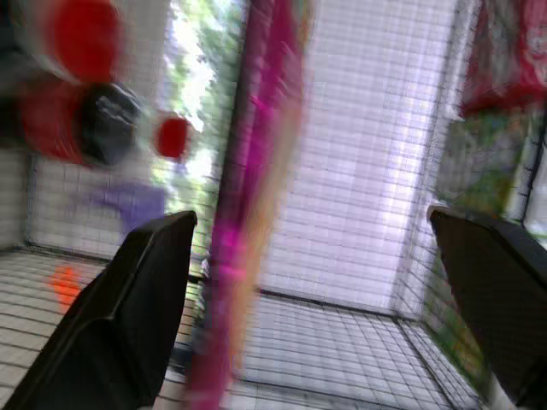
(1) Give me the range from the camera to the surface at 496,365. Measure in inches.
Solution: 2.8
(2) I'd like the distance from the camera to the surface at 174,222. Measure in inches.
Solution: 3.4
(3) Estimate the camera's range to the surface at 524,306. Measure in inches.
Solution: 2.5
